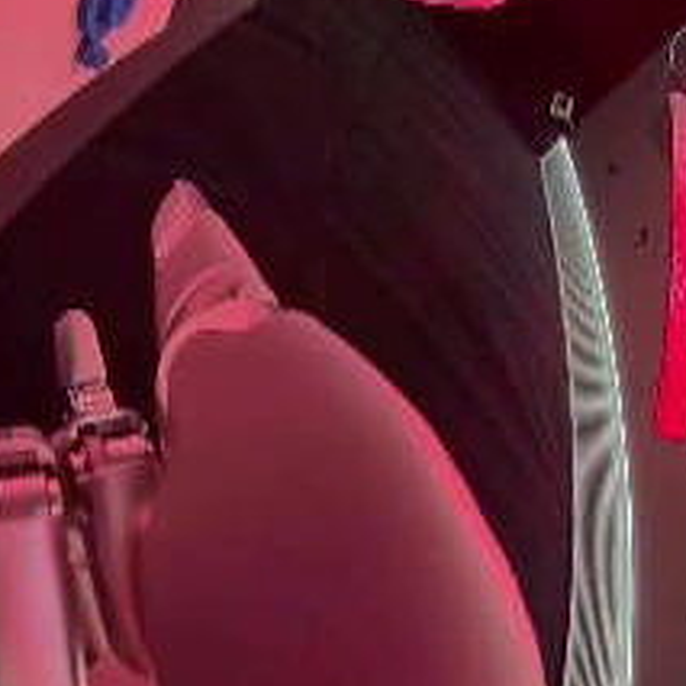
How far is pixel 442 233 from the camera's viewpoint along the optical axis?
5.166 ft

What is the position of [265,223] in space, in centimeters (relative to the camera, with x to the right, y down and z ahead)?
(-18.1, -23.3, 103.8)

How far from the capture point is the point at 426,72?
217.8 cm

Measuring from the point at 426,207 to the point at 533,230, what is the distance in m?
1.008

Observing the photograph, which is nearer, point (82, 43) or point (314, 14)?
point (82, 43)

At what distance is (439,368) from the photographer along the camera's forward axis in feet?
4.203

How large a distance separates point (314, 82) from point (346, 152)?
262mm

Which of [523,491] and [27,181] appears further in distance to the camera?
[523,491]

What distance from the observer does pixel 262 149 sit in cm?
113.0

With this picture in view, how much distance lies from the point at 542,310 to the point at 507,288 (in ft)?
1.008

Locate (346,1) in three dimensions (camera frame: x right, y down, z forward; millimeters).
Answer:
(91, -1331, 1944)

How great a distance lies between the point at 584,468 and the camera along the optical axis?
63.92 inches

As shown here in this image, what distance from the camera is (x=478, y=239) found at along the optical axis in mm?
1757

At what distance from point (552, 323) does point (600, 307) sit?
0.915ft

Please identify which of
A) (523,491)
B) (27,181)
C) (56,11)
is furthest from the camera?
(523,491)

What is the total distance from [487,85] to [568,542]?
94.92 inches

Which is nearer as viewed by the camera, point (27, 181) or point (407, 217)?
point (27, 181)

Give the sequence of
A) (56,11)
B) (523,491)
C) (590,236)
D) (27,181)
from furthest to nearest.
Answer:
(590,236) → (523,491) → (27,181) → (56,11)

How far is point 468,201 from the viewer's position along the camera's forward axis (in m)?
1.840

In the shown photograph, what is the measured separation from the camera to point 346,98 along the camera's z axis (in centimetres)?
152.7

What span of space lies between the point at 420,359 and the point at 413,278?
8.84 inches

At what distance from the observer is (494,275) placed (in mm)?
1739

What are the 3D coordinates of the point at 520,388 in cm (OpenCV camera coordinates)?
(65.2, 12.0, 156.8)
